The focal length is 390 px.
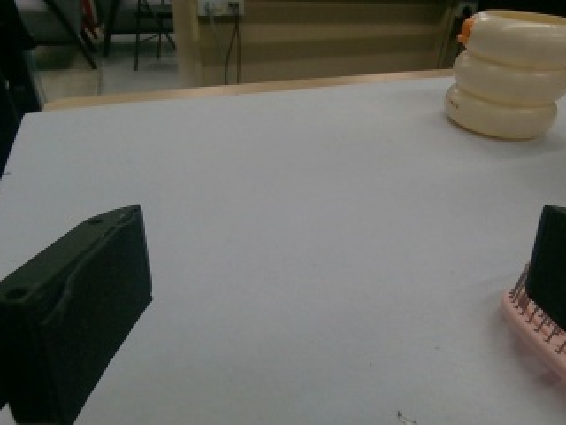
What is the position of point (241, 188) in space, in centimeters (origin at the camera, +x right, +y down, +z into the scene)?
(-2.8, -1.6, 26.5)

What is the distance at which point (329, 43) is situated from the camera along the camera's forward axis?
5.406ft

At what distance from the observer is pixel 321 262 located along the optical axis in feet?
0.67

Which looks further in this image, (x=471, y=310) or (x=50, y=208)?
(x=50, y=208)

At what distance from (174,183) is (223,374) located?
0.15 m

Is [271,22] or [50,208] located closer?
[50,208]

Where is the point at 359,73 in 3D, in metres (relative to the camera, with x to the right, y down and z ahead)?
(0.359, -0.645, 1.765)

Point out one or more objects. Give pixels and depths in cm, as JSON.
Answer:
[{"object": "cup", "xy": [517, 75], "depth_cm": 31.8}]

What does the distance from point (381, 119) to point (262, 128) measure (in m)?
0.12

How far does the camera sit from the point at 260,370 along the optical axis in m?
0.15

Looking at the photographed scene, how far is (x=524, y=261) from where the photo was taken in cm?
21.1

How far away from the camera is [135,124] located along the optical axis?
351 mm

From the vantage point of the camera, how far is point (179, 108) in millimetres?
389

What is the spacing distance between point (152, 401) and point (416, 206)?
0.19m

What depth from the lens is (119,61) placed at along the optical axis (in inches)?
123.22

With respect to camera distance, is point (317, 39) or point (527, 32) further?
point (317, 39)

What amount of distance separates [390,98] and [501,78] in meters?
0.13

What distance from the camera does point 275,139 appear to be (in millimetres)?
336
